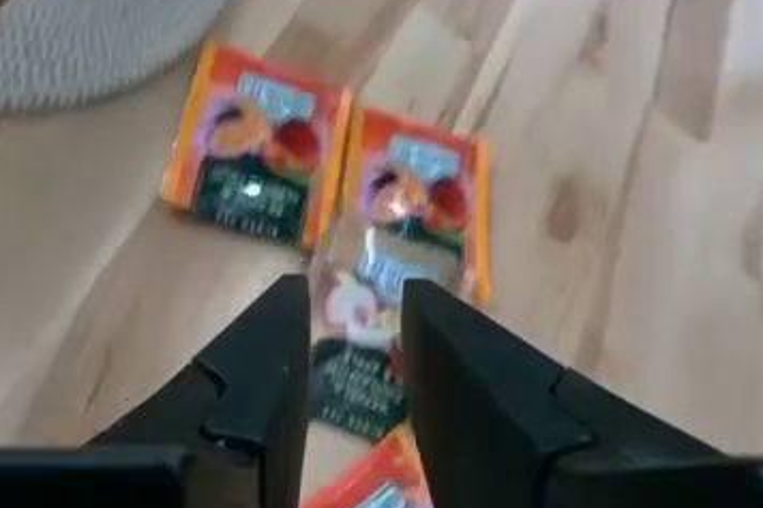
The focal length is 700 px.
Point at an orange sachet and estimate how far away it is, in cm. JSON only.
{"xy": [253, 166], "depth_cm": 26.5}
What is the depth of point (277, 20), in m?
0.305
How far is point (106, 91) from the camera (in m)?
0.255
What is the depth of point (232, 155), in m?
0.264
